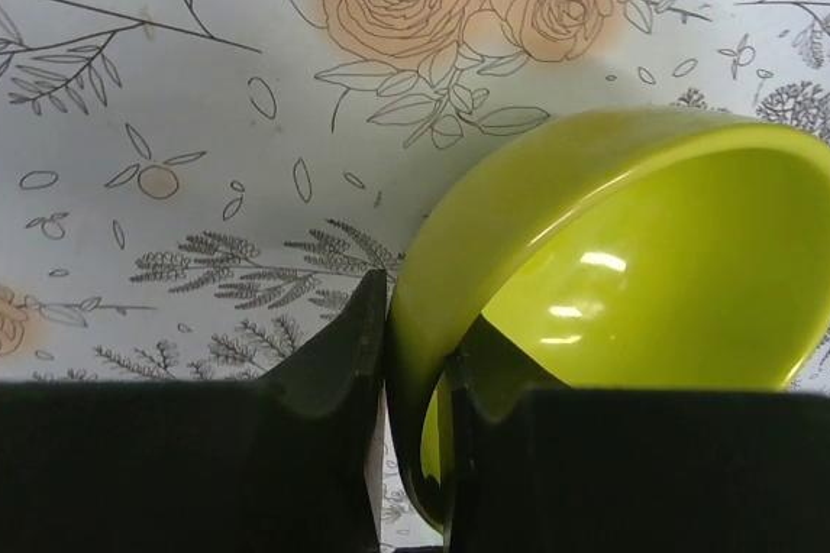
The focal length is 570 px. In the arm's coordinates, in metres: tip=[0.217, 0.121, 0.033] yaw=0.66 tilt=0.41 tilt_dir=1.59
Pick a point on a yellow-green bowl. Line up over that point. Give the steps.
Yellow-green bowl: at (649, 248)
Where the gripper would land: (398, 241)
Offset right in the picture ≈ 0.070 m
Offset up in the picture ≈ -0.001 m
Picture right, in the arm's axes = (cos(yaw), sin(yaw)) = (cos(0.66), sin(0.66)) = (0.790, 0.613)
Picture up, in the arm's axes = (-sin(yaw), cos(yaw)) = (-0.613, 0.790)
Move = offset right × picture right + offset up × picture up = 0.070 × (0.790, 0.613) + (-0.001) × (-0.613, 0.790) = (0.056, 0.042) m
Goal = tip + move = (0.217, 0.121) + (0.056, 0.042) = (0.273, 0.163) m
Distance to move = √(0.056² + 0.042²) = 0.070 m
Lined up to begin with (within 0.02 m)? 0.070 ≥ 0.02, so no
